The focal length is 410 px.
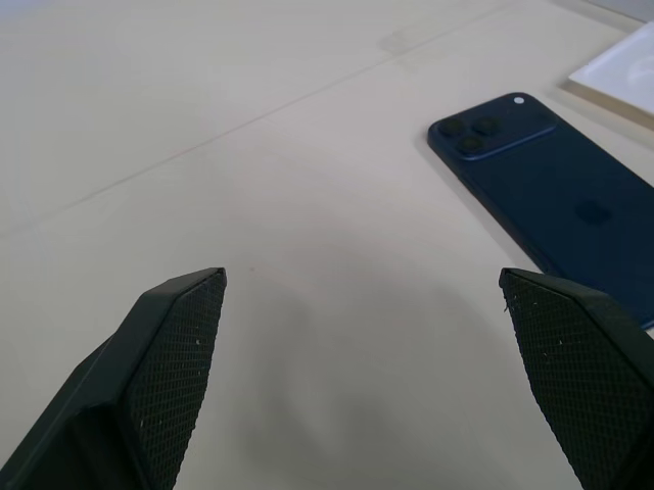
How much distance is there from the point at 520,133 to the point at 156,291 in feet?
0.745

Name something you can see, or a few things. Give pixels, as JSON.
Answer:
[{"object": "phone", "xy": [553, 194]}]

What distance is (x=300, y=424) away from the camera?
5.18 inches

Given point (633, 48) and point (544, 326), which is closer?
point (544, 326)

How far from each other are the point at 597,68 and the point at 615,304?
0.266m

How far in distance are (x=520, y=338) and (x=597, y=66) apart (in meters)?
0.261

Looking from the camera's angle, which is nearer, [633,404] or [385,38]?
[633,404]

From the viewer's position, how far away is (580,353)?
0.071 m

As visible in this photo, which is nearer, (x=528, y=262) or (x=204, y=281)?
(x=204, y=281)

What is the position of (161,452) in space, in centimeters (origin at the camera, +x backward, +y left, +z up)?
(-6.6, 2.8, -3.4)

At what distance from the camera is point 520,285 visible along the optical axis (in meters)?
0.094

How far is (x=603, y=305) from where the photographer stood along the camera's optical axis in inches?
2.85

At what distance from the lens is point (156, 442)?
64 mm

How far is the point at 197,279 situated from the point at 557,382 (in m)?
0.076

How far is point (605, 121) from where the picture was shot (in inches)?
9.37

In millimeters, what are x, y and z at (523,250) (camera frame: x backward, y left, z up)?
(-200, -97, -2)

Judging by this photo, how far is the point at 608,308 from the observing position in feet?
0.234

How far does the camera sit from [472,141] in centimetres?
23.6
